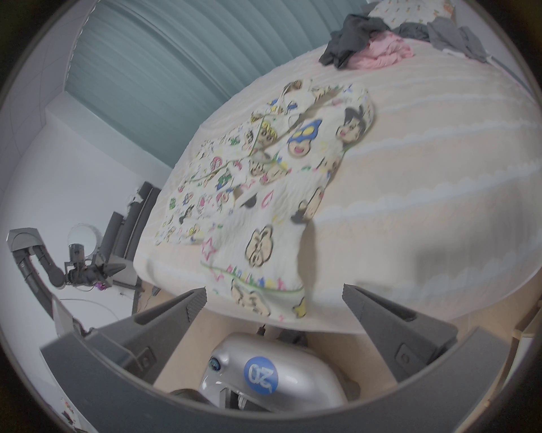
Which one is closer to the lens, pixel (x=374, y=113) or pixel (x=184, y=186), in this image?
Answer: Between pixel (x=374, y=113) and pixel (x=184, y=186), the one more in the foreground is pixel (x=374, y=113).
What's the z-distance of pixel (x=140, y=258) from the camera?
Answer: Pixel (x=140, y=258) is at a depth of 531 millimetres.
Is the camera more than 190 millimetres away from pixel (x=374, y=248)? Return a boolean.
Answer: false
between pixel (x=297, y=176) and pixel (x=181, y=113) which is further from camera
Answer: Comparing how far pixel (x=297, y=176) and pixel (x=181, y=113) are from the camera, the farther is pixel (x=181, y=113).
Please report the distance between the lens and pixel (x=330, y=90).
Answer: In this image, the depth of pixel (x=330, y=90) is roughly 210 millimetres.
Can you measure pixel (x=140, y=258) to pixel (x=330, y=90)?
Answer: The estimated distance from pixel (x=330, y=90) to pixel (x=140, y=258) is 909 millimetres.
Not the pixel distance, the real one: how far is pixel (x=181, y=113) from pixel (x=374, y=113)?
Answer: A straight line from pixel (x=181, y=113) to pixel (x=374, y=113) would be 2053 millimetres long.
